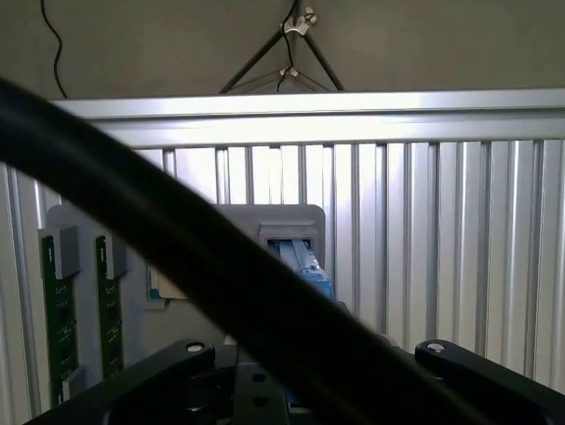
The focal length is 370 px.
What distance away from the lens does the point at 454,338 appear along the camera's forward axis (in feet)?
0.955

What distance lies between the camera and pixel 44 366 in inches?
11.16

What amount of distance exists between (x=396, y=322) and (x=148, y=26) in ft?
3.727

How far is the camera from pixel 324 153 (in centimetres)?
27.9

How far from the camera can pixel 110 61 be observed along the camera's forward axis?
1.086 metres

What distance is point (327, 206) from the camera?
0.281 meters

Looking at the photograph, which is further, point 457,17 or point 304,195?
point 457,17

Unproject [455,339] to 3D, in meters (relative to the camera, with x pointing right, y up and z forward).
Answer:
(0.138, -0.102, 0.291)

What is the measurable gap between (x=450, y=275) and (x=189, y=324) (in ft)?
0.675

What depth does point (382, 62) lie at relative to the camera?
3.677 ft

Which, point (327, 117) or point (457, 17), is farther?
point (457, 17)

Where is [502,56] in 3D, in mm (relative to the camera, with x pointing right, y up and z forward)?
(677, 481, 1134)

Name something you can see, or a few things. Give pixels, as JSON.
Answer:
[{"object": "thick black cable", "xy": [165, 233]}]

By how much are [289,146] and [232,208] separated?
0.207 feet

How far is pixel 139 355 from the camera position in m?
0.274

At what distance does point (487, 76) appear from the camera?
1132 millimetres

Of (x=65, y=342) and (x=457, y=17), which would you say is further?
(x=457, y=17)

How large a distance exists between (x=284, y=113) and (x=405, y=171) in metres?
0.102
